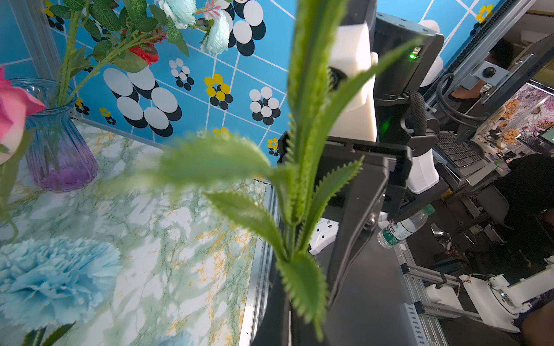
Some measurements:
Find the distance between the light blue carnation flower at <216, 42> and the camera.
About 36.1cm.
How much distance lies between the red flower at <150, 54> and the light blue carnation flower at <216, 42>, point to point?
The distance is about 18.7cm.
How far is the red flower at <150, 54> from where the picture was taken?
Looks like 43.0cm.
